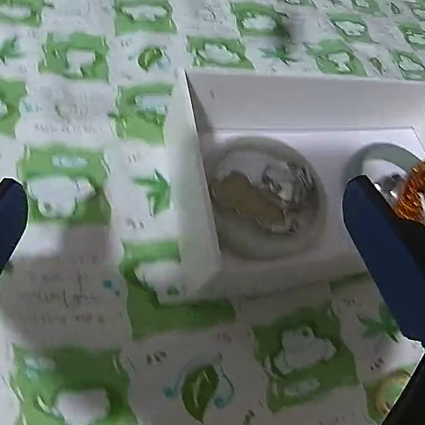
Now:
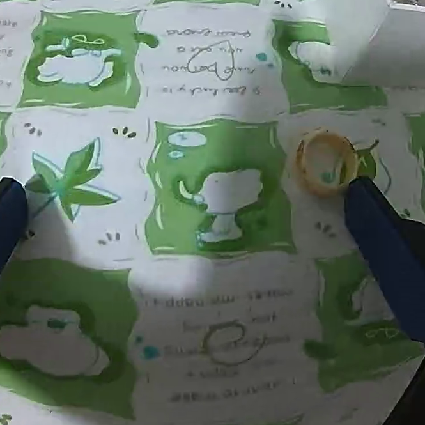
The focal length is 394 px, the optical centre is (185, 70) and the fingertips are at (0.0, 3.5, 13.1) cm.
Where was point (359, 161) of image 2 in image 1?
[201, 377]
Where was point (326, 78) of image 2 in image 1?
[173, 299]
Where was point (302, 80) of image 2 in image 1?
[147, 305]
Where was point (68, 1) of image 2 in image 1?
out of view
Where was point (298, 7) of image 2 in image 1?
[150, 225]
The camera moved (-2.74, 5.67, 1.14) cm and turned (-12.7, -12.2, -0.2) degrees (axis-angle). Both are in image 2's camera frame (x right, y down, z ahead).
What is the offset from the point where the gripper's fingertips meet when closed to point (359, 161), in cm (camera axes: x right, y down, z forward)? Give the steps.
In image 1: (201, 377)
Lens distortion: too large to triangulate
Estimated depth ≈ 12.4 cm
Right of the camera ≈ 6.0 cm
Down from the camera ≈ 3.1 cm
Offset = (right, down, depth) - fingertips = (6.0, 3.1, 12.4) - (0.0, 3.5, 13.1) = (6.0, -0.4, -0.7) cm
Between the fingers? no
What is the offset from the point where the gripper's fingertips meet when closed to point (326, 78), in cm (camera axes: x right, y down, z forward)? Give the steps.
In image 1: (173, 299)
Lens distortion: too large to triangulate
Estimated depth ≈ 14.3 cm
Right of the camera ≈ 5.4 cm
Down from the camera ≈ 0.3 cm
Offset = (right, down, depth) - fingertips = (5.4, 0.3, 14.3) - (0.0, 3.5, 13.1) = (5.4, -3.2, 1.2) cm
Between the fingers? no
